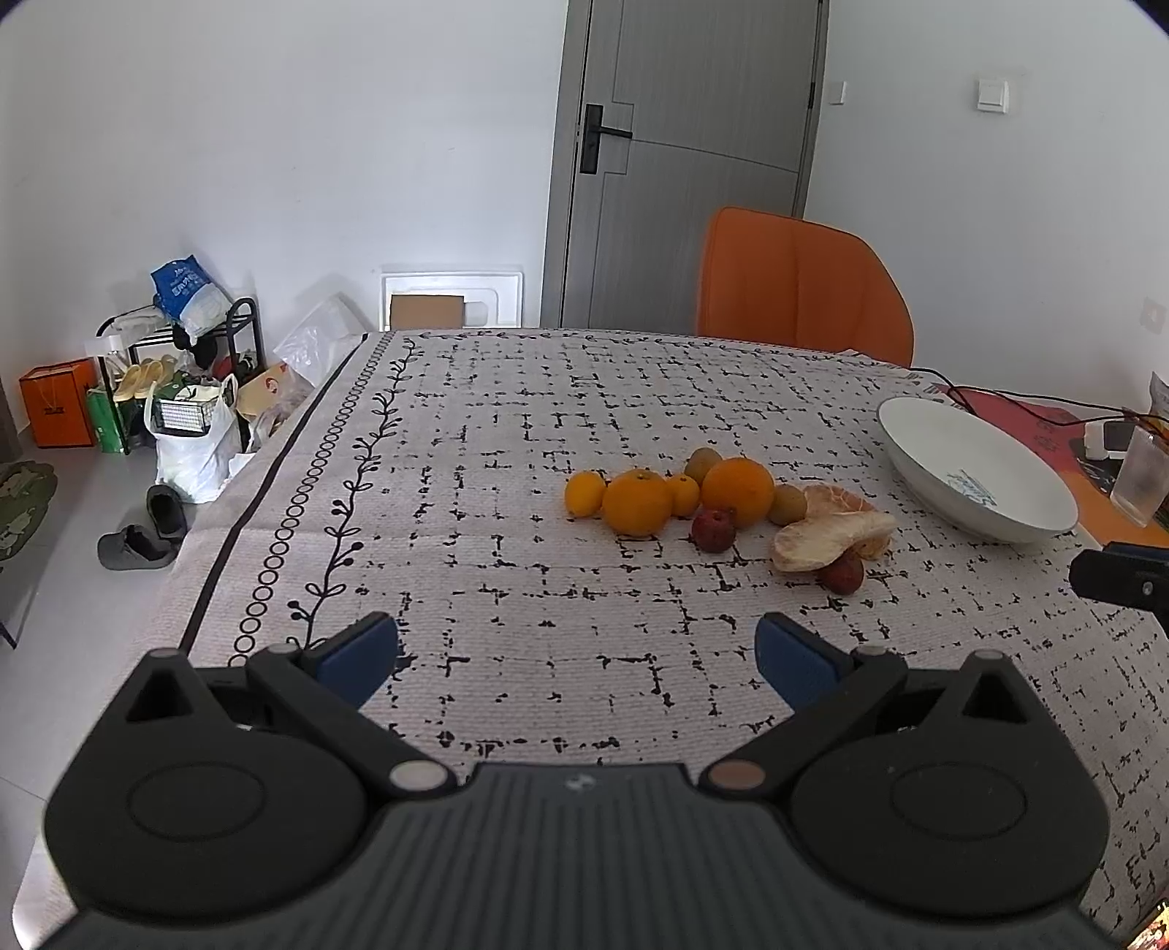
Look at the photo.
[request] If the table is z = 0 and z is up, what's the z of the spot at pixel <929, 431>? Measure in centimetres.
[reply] Its height is 1.9 cm.
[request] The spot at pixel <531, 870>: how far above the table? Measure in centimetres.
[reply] It's 13.0 cm up.
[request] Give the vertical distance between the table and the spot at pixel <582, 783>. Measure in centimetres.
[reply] Its height is 12.5 cm.
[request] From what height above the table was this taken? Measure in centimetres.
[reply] The camera is at 18.7 cm.
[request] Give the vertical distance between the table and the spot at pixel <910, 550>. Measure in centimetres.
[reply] Its height is 0.0 cm.
